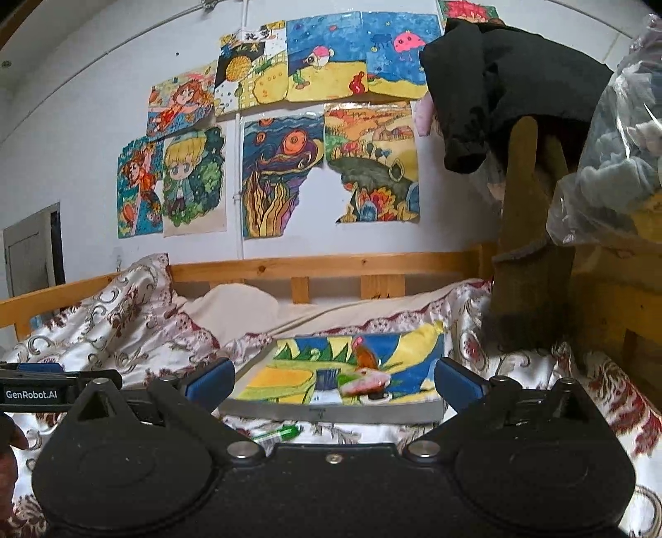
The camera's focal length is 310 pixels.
the point at <548, 397> vs the point at <145, 267> farther	the point at <145, 267>
the point at <304, 255> range from camera	90.4 cm
the point at <457, 68> camera range	42.0 cm
